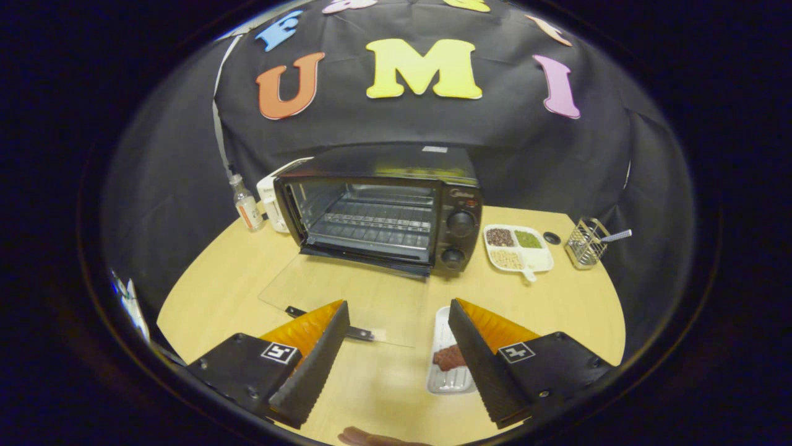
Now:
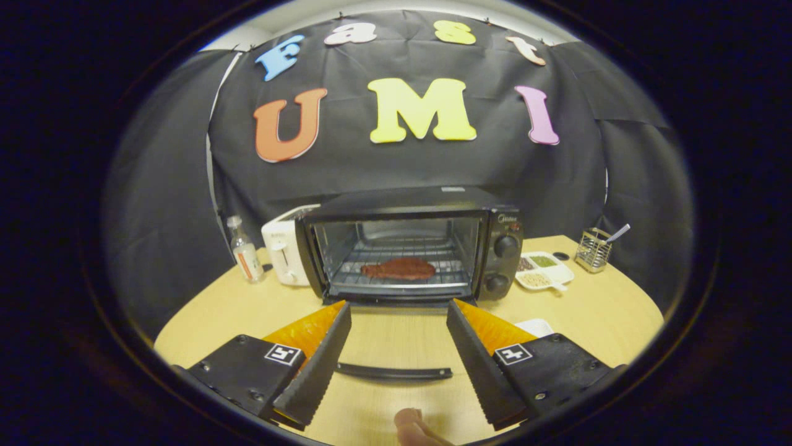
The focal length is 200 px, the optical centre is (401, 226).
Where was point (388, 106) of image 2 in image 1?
[386, 64]
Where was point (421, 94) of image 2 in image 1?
[422, 53]
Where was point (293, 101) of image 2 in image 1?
[292, 66]
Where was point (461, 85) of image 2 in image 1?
[470, 47]
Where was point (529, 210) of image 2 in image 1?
[533, 180]
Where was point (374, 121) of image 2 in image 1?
[371, 78]
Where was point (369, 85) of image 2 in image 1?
[367, 46]
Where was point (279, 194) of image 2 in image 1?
[282, 147]
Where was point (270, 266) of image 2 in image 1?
[266, 216]
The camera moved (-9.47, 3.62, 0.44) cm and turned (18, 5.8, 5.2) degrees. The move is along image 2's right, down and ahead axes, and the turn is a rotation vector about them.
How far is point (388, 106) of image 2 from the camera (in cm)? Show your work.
In image 1: (386, 64)
Lens distortion: too large to triangulate
Depth by eye ≈ 56.0 cm
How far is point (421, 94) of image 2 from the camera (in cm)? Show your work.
In image 1: (422, 53)
Lens distortion: too large to triangulate
Depth by eye ≈ 54.7 cm
